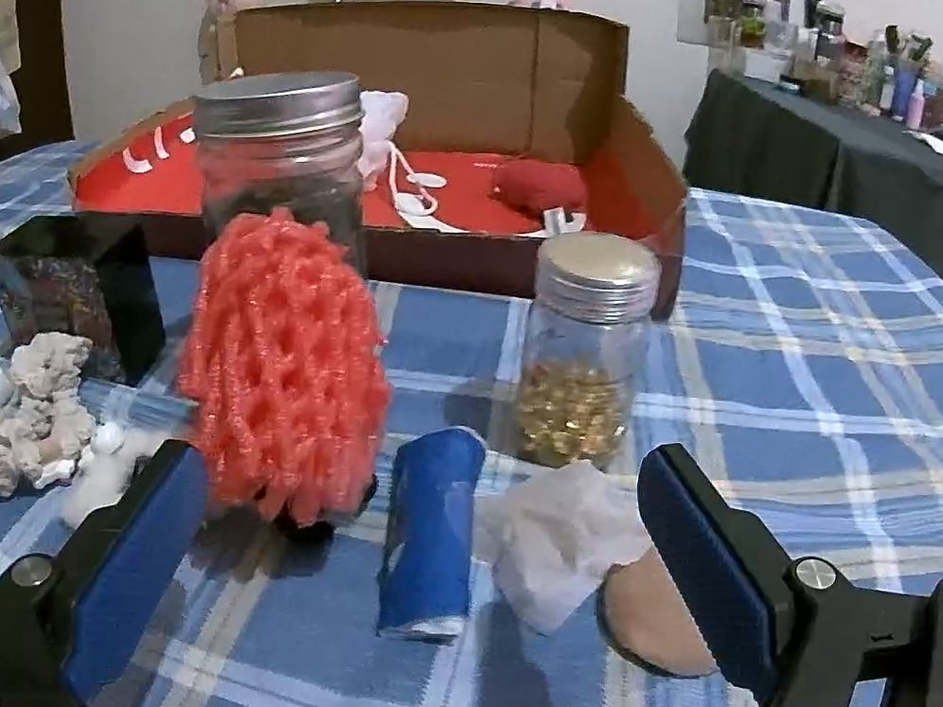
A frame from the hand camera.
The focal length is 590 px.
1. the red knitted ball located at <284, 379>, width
About 5.4 centimetres.
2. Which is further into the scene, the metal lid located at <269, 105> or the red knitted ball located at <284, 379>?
The metal lid.
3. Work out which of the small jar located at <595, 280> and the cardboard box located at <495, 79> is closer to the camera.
The small jar.
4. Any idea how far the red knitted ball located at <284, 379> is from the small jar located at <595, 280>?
About 9.4 centimetres.
